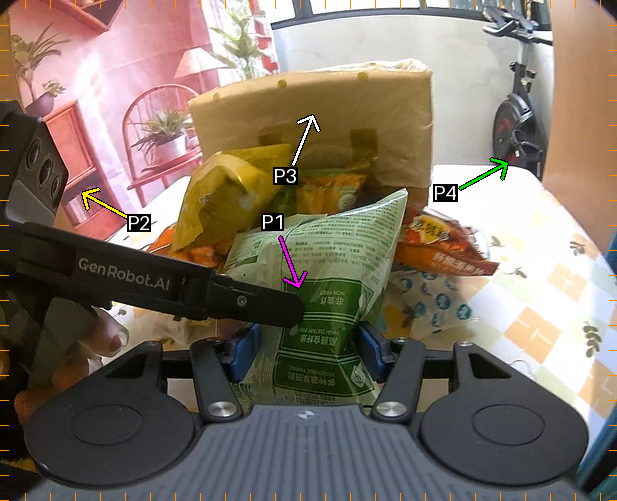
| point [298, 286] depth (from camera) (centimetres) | 12.6 |
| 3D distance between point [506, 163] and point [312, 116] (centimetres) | 143.4 |
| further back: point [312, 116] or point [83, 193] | point [83, 193] |
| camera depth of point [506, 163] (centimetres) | 120.8 |
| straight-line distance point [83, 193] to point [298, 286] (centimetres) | 116.3 |
